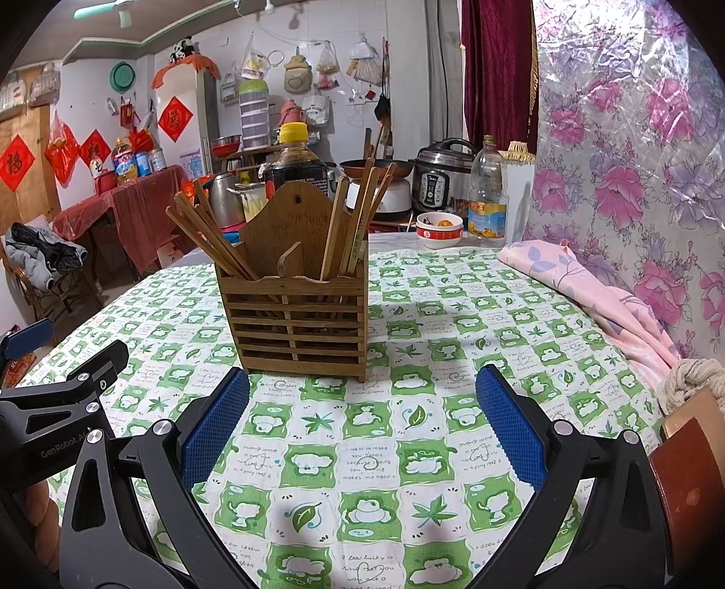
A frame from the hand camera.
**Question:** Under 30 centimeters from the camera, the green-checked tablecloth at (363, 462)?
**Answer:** yes

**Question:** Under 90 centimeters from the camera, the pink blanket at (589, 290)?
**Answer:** yes

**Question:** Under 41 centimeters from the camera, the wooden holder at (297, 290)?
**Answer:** yes

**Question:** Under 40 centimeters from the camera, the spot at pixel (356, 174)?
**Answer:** no

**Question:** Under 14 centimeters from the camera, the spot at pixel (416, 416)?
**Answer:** no

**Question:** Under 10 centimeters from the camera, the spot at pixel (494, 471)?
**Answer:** no

